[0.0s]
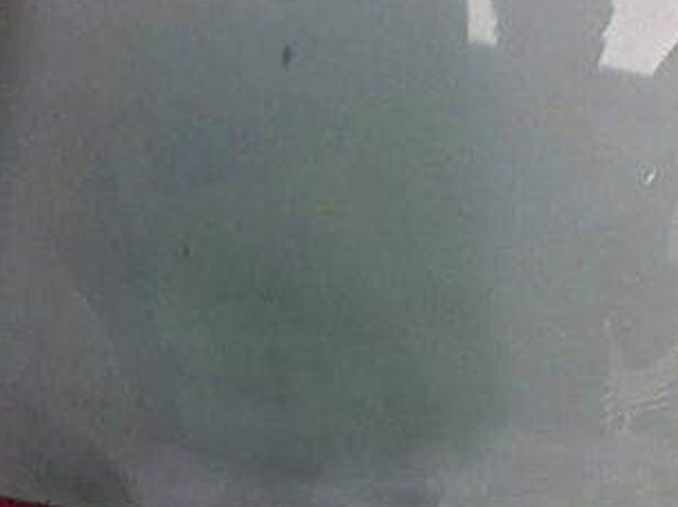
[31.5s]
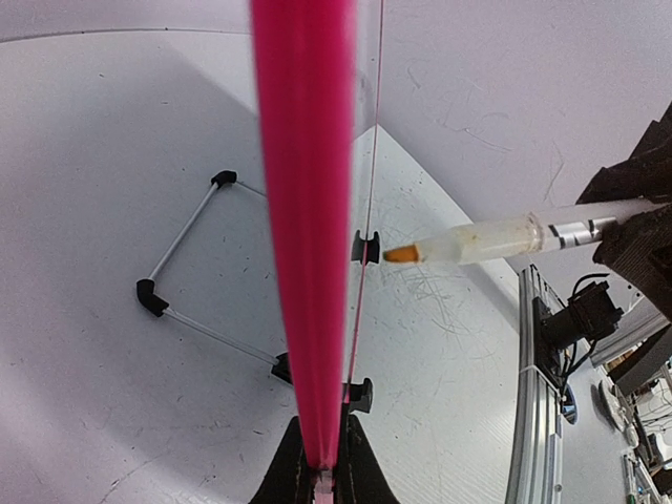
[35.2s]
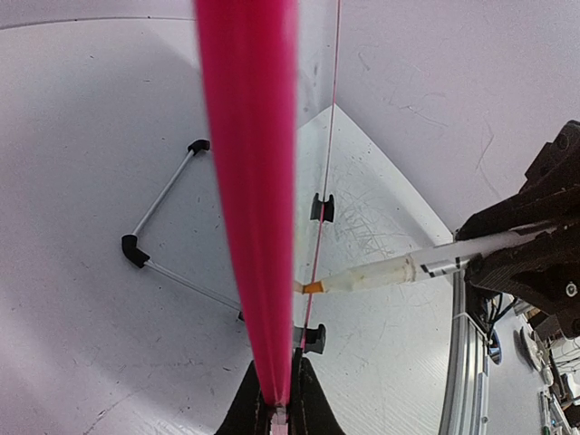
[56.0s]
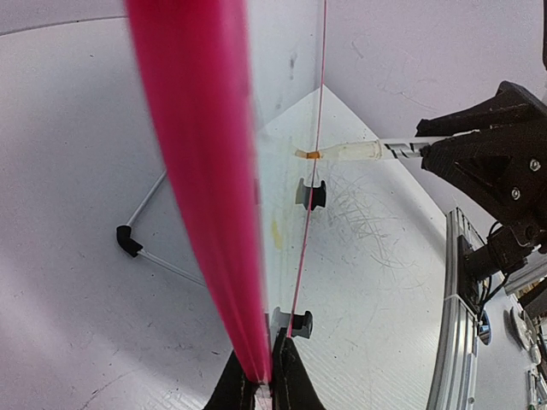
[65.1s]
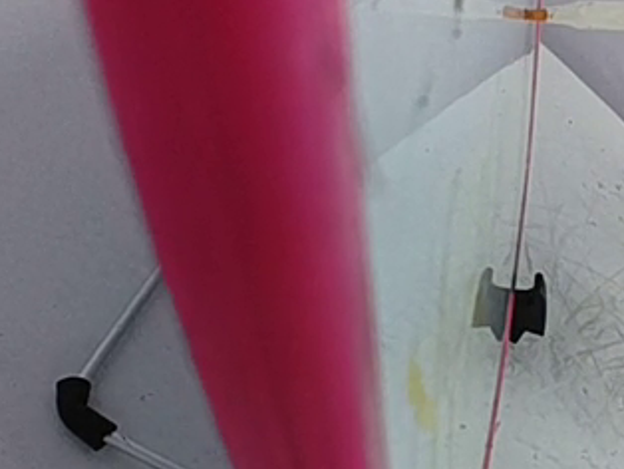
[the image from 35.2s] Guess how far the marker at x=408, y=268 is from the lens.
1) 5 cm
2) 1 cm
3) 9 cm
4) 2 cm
3
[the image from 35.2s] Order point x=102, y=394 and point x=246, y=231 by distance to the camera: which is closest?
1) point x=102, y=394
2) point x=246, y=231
2
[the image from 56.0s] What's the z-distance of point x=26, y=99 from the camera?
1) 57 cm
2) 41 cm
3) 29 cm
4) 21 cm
4
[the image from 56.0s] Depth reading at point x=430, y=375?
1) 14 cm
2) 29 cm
2
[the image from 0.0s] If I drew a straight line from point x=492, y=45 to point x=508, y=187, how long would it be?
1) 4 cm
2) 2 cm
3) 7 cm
2
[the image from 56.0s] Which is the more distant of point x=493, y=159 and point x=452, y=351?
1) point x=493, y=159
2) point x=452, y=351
2
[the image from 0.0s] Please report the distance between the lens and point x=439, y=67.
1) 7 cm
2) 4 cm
1
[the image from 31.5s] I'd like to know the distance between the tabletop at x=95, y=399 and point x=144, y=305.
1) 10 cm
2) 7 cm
2
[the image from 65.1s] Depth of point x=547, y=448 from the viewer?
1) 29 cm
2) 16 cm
1
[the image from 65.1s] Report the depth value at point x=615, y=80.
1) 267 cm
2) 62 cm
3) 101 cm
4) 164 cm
2
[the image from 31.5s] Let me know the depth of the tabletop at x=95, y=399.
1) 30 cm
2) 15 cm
2
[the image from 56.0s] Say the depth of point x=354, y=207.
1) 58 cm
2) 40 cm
2
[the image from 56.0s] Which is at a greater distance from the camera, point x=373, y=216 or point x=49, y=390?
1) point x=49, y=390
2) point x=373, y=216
2
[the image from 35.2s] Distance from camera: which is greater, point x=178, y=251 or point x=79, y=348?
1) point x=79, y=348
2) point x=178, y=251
2
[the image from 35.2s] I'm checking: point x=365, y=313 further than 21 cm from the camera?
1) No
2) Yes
2
